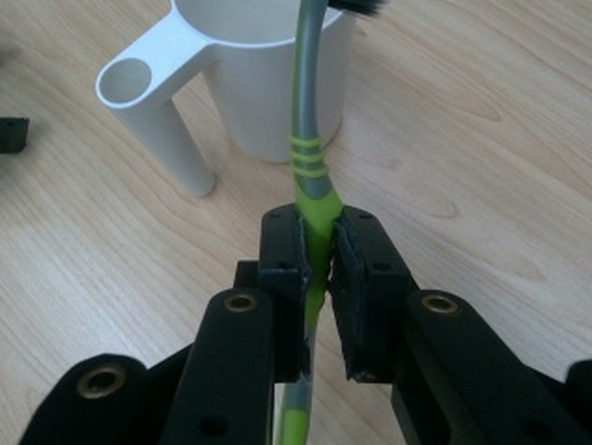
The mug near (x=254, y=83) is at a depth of 16.1 cm.
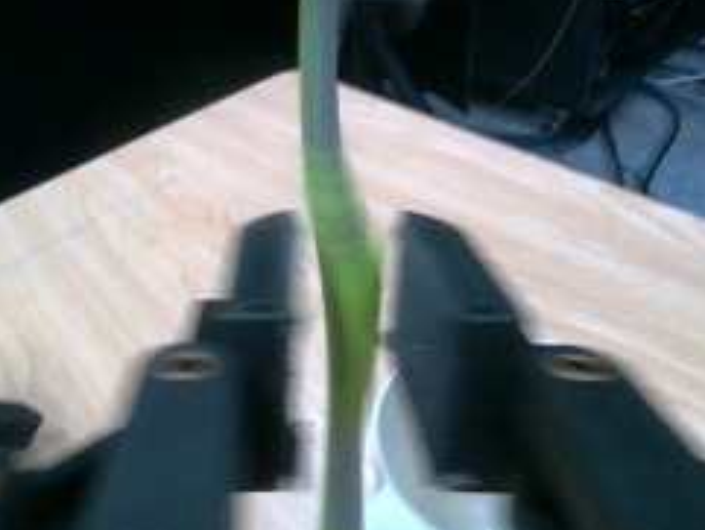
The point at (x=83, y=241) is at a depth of 41.4 cm.
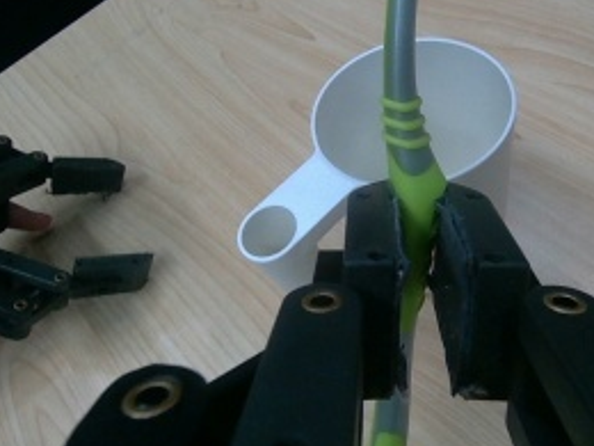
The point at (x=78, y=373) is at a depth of 28.6 cm.
